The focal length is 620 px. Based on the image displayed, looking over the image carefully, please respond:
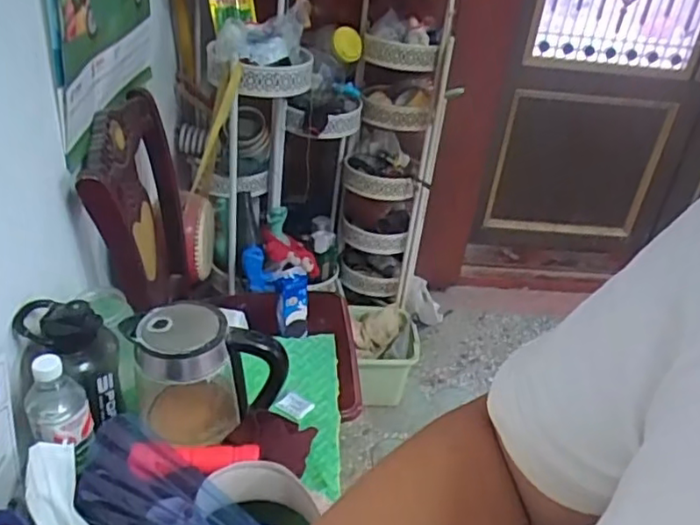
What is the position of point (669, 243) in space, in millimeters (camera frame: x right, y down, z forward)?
(139, -8, 269)

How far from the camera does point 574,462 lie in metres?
0.300

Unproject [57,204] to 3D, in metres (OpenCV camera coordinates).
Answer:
(-0.449, -0.090, 0.952)

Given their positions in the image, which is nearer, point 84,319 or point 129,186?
point 84,319

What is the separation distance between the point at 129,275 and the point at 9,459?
1.230 feet

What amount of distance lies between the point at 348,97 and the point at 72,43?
952 mm

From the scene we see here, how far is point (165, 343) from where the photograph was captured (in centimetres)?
78.9

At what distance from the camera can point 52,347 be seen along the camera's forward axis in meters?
0.807

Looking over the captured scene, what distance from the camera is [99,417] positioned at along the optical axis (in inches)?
33.18

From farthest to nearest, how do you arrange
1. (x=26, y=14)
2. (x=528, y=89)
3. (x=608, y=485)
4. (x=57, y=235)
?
1. (x=528, y=89)
2. (x=57, y=235)
3. (x=26, y=14)
4. (x=608, y=485)

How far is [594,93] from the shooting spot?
2286 millimetres

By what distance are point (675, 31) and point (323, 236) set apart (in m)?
1.446

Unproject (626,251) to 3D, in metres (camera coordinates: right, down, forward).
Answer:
(1.173, -0.046, 2.626)

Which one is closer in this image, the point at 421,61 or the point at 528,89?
the point at 421,61

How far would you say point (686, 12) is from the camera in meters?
2.127

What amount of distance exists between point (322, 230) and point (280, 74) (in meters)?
0.631

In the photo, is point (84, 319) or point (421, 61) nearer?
point (84, 319)

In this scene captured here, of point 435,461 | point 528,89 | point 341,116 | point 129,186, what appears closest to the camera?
point 435,461

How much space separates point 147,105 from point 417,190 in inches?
34.72

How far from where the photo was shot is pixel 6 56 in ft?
2.638

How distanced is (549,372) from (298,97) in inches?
51.49

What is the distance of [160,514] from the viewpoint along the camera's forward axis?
25.29 inches

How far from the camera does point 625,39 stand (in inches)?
86.88
